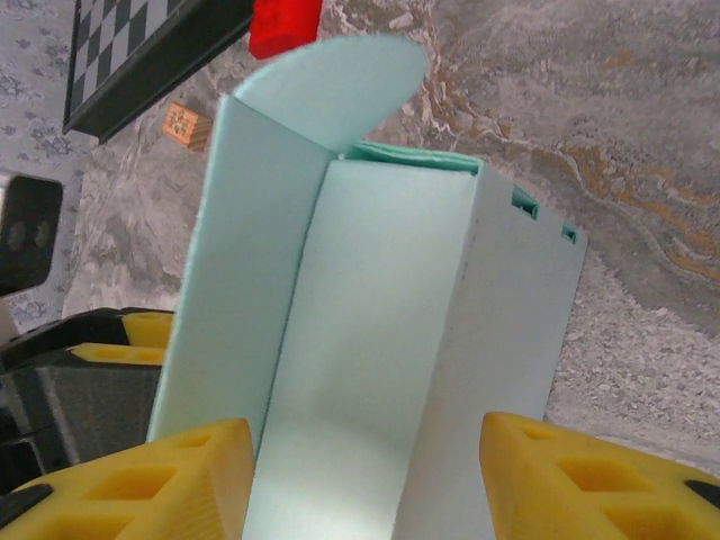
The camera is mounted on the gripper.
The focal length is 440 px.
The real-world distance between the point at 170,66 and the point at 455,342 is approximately 16 inches.
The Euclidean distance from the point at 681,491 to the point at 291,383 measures 3 inches.
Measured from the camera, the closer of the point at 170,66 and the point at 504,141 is the point at 504,141.
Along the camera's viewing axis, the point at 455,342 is 4 inches out.
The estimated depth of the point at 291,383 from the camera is 4 inches.
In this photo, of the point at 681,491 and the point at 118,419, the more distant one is the point at 118,419.
